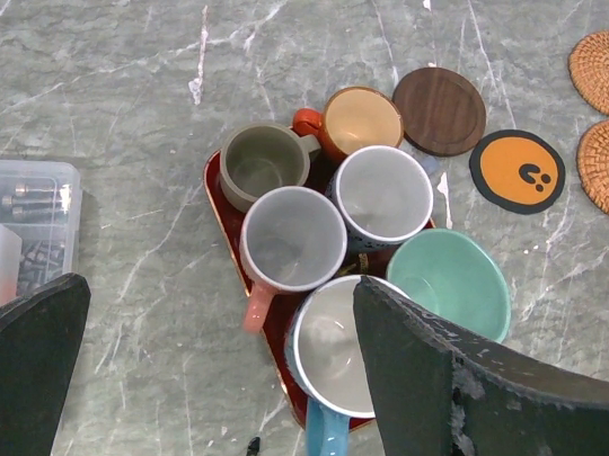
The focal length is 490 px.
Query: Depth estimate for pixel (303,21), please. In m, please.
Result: 0.469
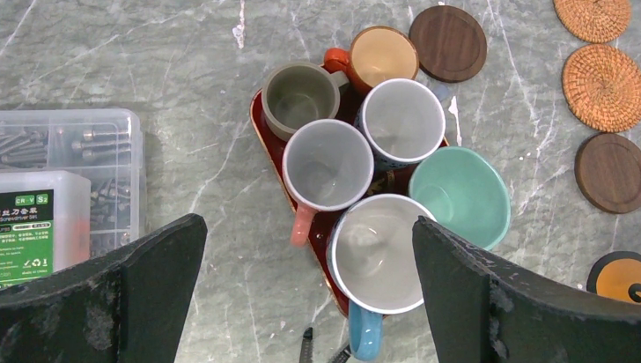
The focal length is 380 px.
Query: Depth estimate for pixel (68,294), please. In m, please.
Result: 0.072
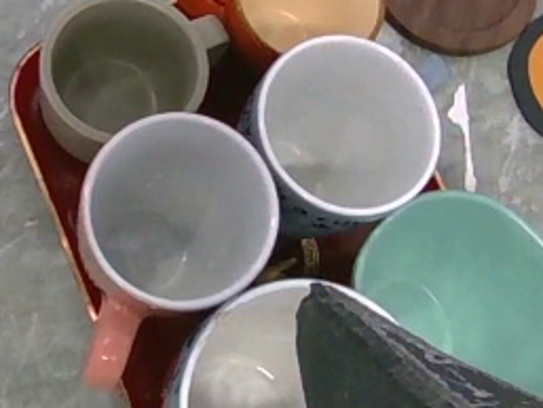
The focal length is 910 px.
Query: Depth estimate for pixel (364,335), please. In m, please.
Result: 0.122
